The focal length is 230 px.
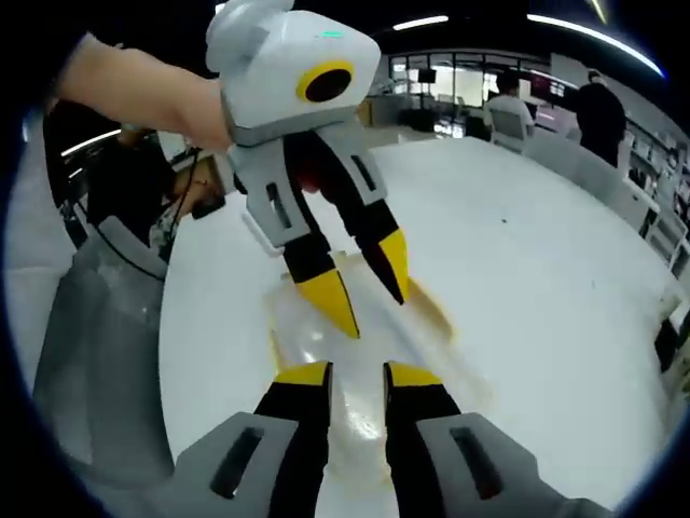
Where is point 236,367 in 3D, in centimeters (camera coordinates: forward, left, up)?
(20.1, 12.5, -11.1)

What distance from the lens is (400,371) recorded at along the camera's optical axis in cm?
9.7

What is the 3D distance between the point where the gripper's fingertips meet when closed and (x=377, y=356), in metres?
0.08

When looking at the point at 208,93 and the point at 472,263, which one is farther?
the point at 472,263

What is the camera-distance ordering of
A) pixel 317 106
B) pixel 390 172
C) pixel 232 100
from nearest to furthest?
1. pixel 232 100
2. pixel 317 106
3. pixel 390 172

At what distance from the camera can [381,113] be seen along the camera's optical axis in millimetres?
4198

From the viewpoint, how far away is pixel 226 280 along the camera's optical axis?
0.30 meters

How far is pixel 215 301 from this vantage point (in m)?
0.27

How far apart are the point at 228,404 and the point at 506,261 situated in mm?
385

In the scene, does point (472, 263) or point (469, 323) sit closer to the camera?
point (469, 323)

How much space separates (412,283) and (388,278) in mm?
125

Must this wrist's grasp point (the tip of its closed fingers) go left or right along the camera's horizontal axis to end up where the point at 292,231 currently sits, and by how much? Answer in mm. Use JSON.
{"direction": "left", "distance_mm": 44}

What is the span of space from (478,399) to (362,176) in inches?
8.21

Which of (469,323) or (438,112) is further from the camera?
(438,112)

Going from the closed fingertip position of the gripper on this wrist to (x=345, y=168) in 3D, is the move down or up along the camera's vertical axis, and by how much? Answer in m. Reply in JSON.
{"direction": "up", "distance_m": 0.112}

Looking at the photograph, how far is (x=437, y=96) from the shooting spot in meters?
3.85

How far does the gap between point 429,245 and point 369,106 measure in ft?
16.61

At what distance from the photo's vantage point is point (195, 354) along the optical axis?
21.0cm

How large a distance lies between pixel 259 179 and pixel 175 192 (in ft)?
3.54

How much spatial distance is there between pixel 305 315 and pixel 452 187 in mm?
400

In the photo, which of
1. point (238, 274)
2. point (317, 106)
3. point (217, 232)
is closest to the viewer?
point (317, 106)

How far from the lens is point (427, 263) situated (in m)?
0.29

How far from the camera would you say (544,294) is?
225mm

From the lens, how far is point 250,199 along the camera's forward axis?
10.7 centimetres

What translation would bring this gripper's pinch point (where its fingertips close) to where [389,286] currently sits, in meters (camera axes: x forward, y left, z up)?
(0.021, -0.012, 0.040)

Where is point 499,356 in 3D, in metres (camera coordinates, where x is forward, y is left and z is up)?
(0.183, -0.146, -0.094)

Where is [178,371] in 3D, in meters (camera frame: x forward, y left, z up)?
(0.190, 0.213, -0.131)
